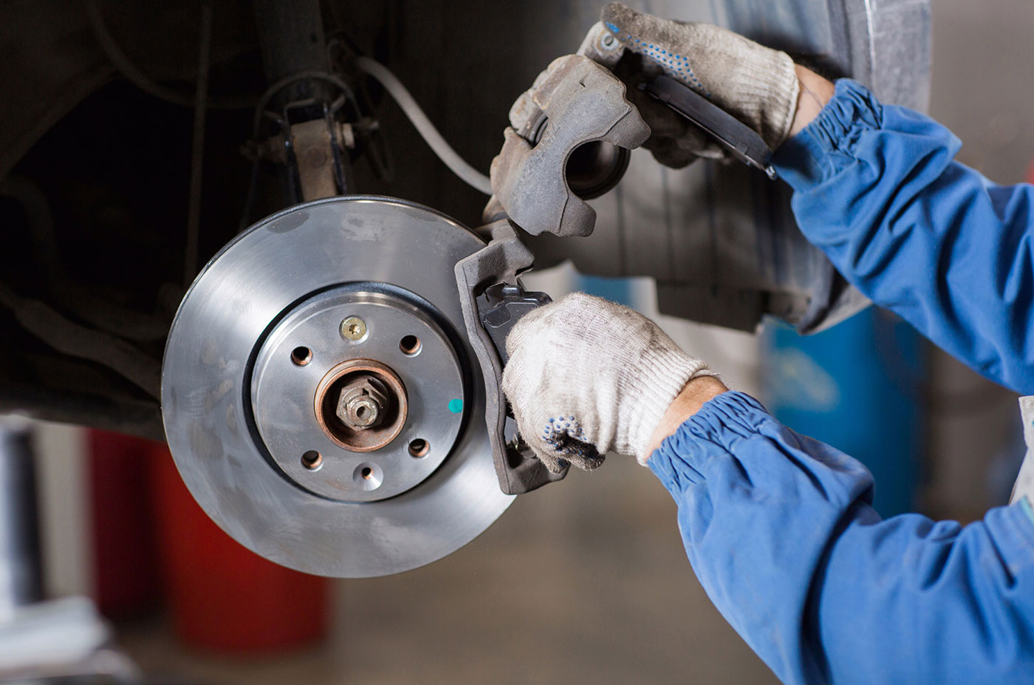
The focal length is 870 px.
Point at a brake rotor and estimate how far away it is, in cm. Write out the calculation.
Pixel: (333, 389)
Edges: (308, 203), (361, 576)
Apparent span = √((361 − 308)² + (576 − 203)²) = 377 px
Real span ≈ 28.1 cm
Depth = focal length × real span / apparent span = 870 × 28.1 / 377 = 64.8 cm
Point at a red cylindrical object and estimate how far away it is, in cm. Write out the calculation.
Pixel: (229, 579)
Edges: (152, 462), (297, 646)
Apparent span = √((297 − 152)² + (646 − 462)²) = 234 px
Real span ≈ 45.2 cm
Depth = focal length × real span / apparent span = 870 × 45.2 / 234 = 168.1 cm
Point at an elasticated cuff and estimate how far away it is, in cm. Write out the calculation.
Pixel: (706, 439)
Edges: (656, 476), (756, 400)
Apparent span = √((756 − 656)² + (476 − 400)²) = 126 px
Real span ≈ 8.5 cm
Depth = focal length × real span / apparent span = 870 × 8.5 / 126 = 58.7 cm
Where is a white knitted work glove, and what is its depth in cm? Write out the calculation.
Pixel: (591, 380)
Edges: (504, 390), (705, 366)
Apparent span = √((705 − 504)² + (390 − 366)²) = 202 px
Real span ≈ 14.7 cm
Depth = focal length × real span / apparent span = 870 × 14.7 / 202 = 63.3 cm
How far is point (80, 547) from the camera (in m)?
1.61
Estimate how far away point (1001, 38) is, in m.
1.68
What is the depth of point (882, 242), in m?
0.75
